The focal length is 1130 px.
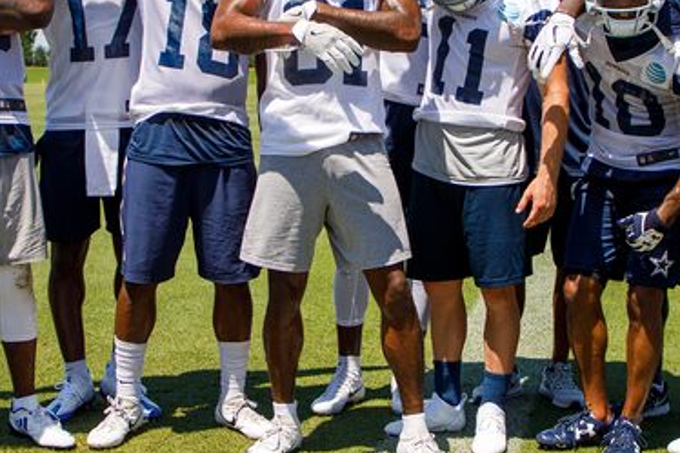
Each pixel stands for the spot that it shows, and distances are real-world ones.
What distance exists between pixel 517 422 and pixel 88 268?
473 centimetres

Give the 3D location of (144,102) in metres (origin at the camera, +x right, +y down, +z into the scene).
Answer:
(-0.85, -0.54, 4.92)

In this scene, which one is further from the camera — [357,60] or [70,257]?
[70,257]

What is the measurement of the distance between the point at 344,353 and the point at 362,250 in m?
1.18

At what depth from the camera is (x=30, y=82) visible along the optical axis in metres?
39.0

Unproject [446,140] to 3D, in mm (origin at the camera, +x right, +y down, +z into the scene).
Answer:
(471, -378, 4960)

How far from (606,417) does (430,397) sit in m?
1.02

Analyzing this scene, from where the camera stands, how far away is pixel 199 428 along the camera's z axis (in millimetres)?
5175

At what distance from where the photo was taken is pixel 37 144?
5.52 metres

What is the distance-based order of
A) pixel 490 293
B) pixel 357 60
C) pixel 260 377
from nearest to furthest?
1. pixel 357 60
2. pixel 490 293
3. pixel 260 377

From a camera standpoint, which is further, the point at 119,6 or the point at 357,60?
the point at 119,6

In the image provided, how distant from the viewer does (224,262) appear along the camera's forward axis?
196 inches

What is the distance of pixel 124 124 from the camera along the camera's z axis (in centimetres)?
538

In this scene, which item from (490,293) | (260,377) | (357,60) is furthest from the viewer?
(260,377)

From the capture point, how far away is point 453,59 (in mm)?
4953

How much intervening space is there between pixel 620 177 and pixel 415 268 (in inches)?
39.3

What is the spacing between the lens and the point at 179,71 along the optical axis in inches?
192

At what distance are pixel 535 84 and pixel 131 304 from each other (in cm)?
215

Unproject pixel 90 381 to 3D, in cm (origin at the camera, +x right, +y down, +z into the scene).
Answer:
(-122, 75, 558)

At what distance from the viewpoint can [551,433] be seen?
16.2 ft

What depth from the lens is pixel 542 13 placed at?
4742 mm

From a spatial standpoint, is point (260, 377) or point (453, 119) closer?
point (453, 119)

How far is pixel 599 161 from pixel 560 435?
122cm
